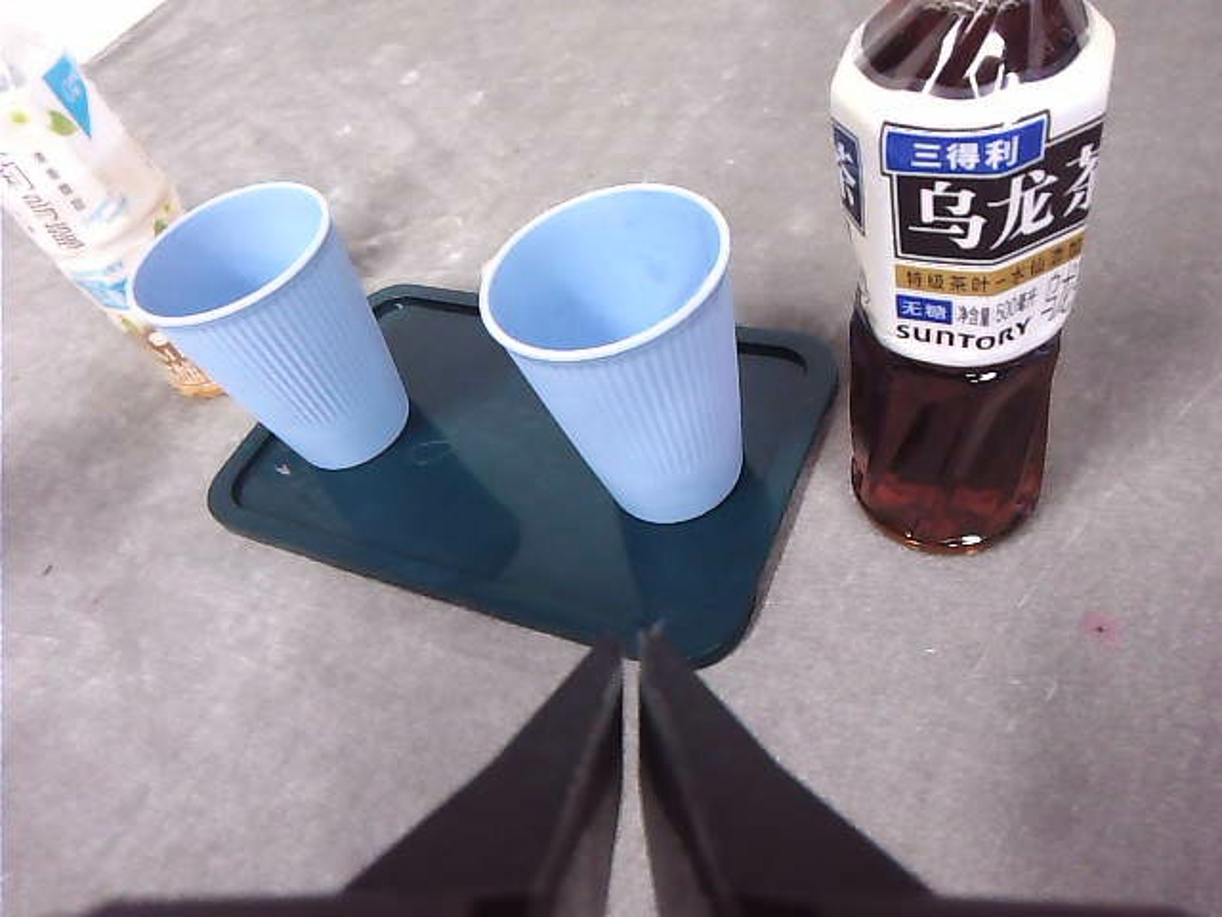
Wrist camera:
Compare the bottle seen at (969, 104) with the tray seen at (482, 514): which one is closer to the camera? Weighing the bottle seen at (969, 104) against the tray seen at (482, 514) for camera distance, the nearer is the bottle.
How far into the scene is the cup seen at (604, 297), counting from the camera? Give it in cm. The distance from the camera to the cup seen at (604, 297) is 32.3 cm.
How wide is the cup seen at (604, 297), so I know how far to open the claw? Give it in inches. In reality, the cup seen at (604, 297) is 2.9 in wide.
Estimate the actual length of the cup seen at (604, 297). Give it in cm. Along its longest axis, the cup seen at (604, 297) measures 11.7 cm.
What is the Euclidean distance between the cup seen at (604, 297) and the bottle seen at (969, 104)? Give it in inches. The cup seen at (604, 297) and the bottle seen at (969, 104) sit about 6.6 in from each other.
